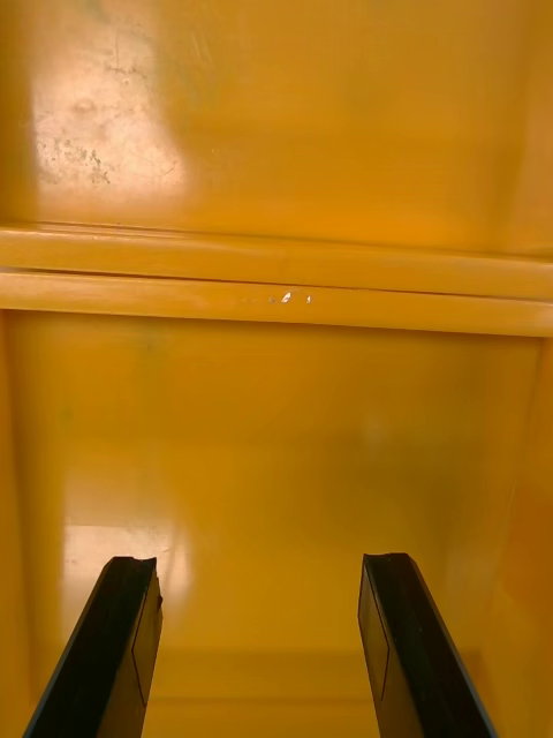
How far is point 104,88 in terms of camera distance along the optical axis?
219 millimetres

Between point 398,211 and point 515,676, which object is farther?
point 515,676

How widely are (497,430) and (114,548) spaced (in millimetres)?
242

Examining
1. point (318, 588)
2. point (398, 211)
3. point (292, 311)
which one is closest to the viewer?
point (292, 311)

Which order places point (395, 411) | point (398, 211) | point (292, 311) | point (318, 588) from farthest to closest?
point (318, 588) → point (395, 411) → point (398, 211) → point (292, 311)

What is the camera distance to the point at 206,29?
21.5cm

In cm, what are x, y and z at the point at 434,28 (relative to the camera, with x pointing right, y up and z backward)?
(8.3, 16.1, -21.9)

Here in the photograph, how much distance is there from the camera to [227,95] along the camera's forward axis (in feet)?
0.728

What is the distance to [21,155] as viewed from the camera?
225 millimetres

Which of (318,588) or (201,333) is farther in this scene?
(318,588)

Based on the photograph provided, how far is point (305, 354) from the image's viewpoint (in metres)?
0.253

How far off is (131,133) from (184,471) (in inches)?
7.26

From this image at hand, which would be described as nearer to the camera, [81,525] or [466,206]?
[466,206]

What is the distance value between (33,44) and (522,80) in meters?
0.240

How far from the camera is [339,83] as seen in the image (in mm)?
223

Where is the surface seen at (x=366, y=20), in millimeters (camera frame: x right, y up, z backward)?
(49, 163, -217)

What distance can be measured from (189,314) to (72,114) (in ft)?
0.416

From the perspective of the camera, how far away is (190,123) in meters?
0.224

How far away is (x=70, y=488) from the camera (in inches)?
10.47

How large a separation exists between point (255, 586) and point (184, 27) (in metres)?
0.313

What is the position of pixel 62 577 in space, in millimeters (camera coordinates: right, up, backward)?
(-126, -137, -280)

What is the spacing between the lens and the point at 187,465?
26.5cm

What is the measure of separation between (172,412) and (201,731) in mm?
221
